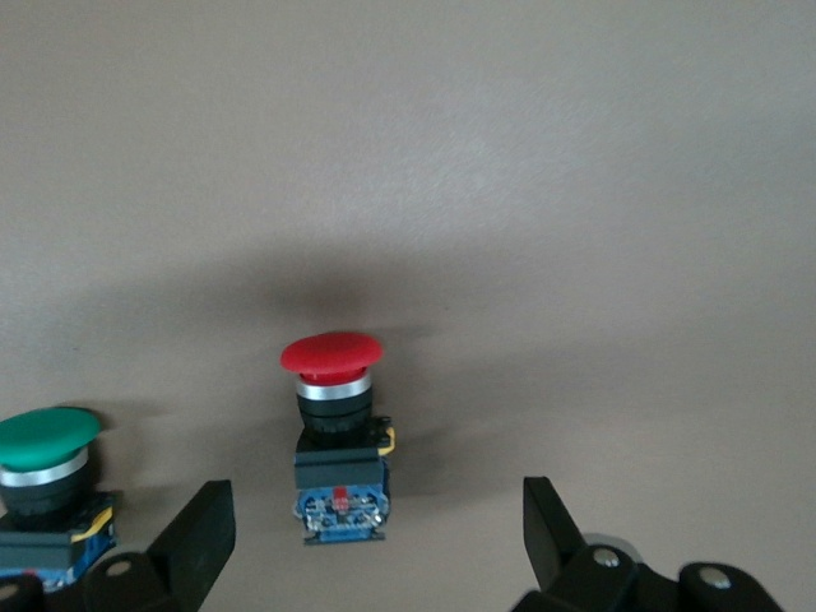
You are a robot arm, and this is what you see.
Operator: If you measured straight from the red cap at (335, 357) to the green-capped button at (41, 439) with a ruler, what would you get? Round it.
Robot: Roughly 0.12 m.
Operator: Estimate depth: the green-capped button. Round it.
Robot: About 0.19 m from the camera.
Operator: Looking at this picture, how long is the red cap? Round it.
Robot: My estimate is 0.04 m.
